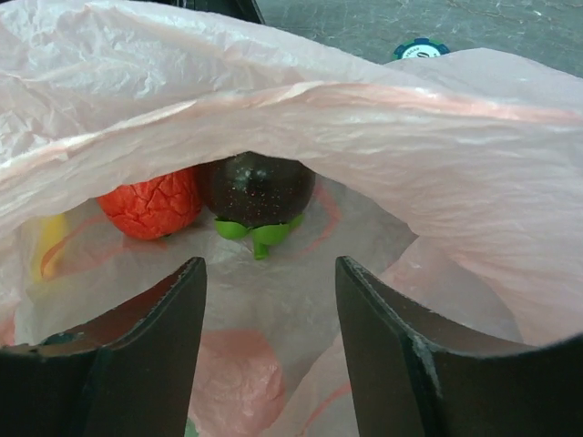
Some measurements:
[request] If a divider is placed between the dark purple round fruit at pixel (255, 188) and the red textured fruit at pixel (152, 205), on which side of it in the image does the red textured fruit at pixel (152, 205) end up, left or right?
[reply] left
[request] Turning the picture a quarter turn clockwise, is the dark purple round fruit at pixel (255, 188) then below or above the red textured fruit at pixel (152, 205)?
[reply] below
